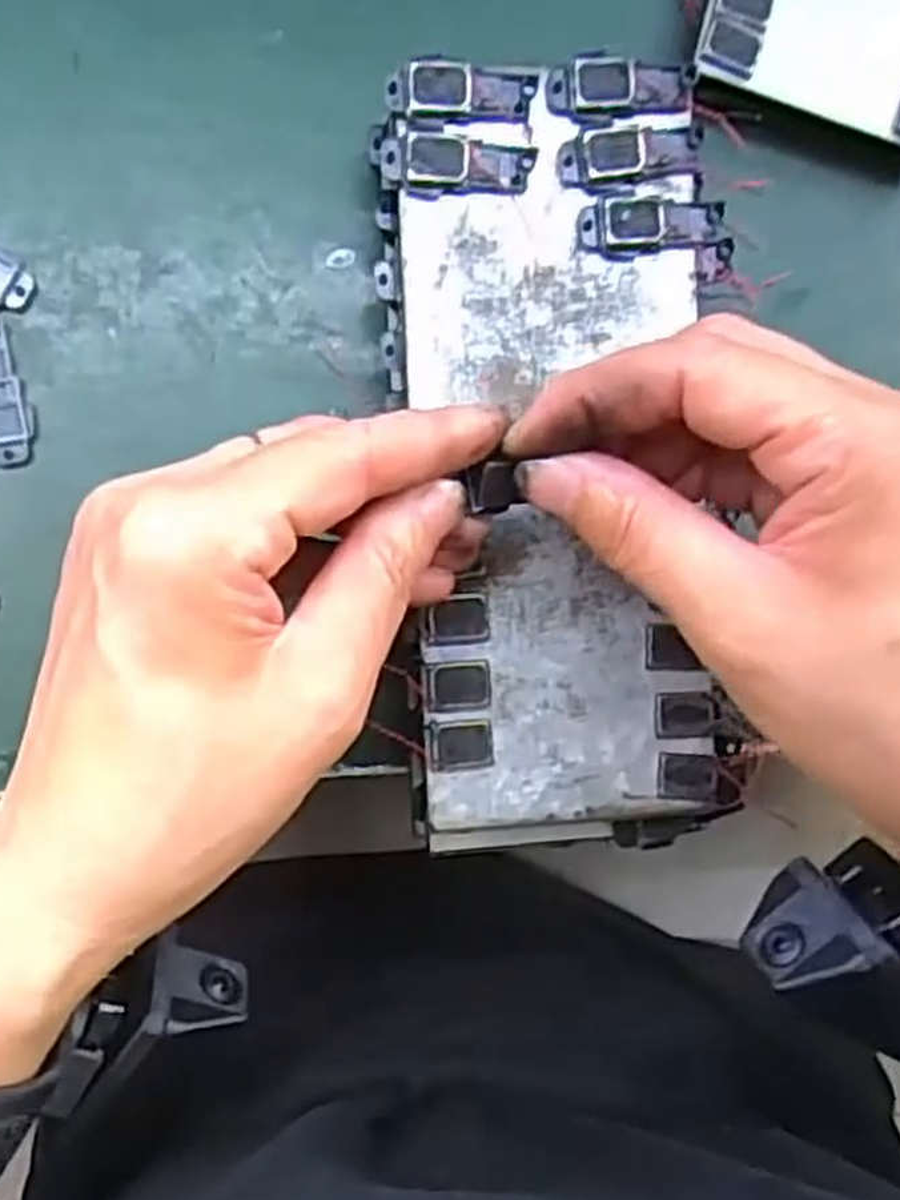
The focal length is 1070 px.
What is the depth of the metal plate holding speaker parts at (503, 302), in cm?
29.9
